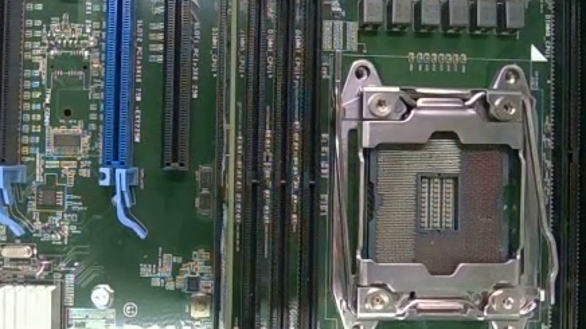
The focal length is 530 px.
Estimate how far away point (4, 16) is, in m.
0.190
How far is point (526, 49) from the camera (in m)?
0.196
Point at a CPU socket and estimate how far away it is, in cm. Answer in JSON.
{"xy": [442, 235], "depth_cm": 19.1}
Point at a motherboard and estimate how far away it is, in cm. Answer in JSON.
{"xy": [149, 97], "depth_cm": 19.2}
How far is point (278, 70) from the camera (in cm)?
19.2
